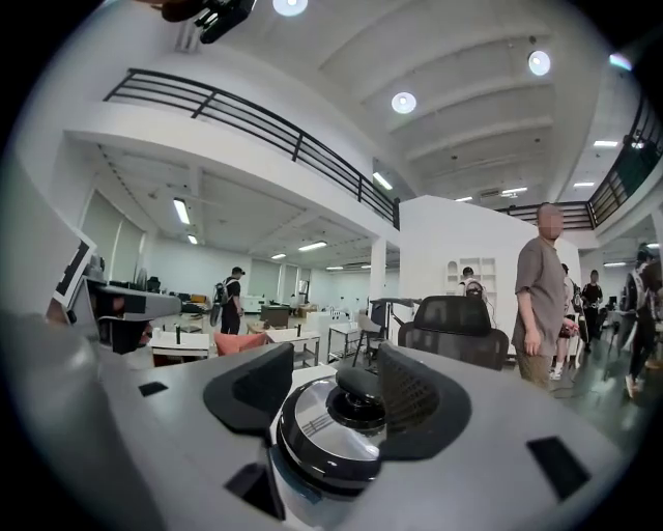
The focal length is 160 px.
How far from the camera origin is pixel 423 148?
433.4cm

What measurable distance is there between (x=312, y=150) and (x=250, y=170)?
144.9 cm

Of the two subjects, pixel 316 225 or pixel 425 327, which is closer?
pixel 425 327

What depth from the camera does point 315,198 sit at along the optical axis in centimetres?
220.5

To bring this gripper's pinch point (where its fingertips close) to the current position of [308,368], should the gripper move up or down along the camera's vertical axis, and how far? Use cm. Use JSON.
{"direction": "down", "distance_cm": 45.9}

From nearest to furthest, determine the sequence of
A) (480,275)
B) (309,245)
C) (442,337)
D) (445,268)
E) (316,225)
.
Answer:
(442,337)
(480,275)
(445,268)
(316,225)
(309,245)

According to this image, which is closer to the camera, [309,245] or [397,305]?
[397,305]

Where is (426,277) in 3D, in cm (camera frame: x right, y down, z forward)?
(203.4, 20.6, 326.4)

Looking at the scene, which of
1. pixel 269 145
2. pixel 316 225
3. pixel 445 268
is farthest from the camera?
pixel 316 225

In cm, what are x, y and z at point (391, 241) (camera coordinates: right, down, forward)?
(132.9, -65.8, 365.8)

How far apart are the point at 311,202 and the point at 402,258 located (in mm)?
2721

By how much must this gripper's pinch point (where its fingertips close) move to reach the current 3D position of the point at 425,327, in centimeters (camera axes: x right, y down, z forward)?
(45.4, 24.3, 59.5)

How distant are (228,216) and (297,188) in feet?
7.46

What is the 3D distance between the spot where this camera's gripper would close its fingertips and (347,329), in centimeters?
274.9

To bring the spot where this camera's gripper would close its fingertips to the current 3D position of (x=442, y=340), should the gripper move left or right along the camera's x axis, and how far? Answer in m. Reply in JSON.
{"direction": "right", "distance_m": 0.518}

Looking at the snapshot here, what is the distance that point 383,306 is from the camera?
2.52 metres

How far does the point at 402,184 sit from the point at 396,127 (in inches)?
83.18

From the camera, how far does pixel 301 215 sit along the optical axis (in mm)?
2911

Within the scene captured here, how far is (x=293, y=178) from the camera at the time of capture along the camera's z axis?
1959 mm

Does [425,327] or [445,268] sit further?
[445,268]

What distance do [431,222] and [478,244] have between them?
120.5cm

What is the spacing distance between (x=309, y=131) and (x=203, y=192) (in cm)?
234.0

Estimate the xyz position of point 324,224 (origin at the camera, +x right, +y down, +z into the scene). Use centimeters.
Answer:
(-26.5, -101.9, 357.1)

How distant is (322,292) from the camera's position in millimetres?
7560

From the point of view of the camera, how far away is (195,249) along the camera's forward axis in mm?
4917

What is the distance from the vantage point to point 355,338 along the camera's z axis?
271.2 centimetres

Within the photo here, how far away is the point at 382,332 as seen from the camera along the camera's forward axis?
2387mm
